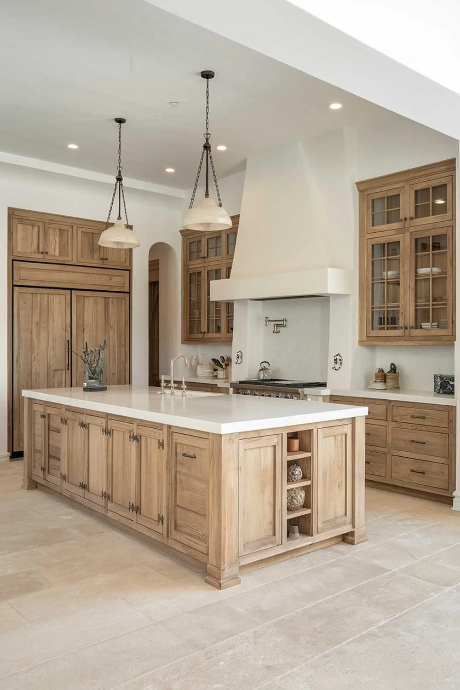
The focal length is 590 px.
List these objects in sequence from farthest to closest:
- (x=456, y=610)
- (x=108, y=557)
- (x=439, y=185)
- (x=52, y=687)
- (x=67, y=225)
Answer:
(x=67, y=225) → (x=439, y=185) → (x=108, y=557) → (x=456, y=610) → (x=52, y=687)

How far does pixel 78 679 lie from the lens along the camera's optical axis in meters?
2.27

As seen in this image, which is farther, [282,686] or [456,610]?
[456,610]

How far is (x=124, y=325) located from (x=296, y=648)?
5.76 meters

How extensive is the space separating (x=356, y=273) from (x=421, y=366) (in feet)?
3.58

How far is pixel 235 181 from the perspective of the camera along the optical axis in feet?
23.7

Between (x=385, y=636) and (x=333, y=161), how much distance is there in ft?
14.6

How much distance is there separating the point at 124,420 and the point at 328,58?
2.51 m

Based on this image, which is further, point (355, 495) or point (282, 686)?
point (355, 495)

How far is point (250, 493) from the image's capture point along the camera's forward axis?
3262 mm

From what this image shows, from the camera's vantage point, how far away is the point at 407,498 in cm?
499

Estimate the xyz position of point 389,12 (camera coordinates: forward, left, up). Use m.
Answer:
(2.82, -0.77, 1.60)

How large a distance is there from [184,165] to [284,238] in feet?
5.10

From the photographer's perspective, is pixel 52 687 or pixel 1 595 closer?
pixel 52 687

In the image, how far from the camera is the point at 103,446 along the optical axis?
166 inches

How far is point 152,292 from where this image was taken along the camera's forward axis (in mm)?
10039

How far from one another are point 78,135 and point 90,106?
766mm

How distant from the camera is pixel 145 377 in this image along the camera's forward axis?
8.02 metres

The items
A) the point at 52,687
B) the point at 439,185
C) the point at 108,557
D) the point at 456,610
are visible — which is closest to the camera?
the point at 52,687

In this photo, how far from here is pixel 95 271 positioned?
744cm

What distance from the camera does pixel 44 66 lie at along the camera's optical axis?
13.9 feet

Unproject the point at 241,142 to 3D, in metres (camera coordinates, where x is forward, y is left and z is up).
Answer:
(5.99, -0.11, 2.07)

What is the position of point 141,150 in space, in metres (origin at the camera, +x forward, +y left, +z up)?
(6.16, 0.93, 2.04)
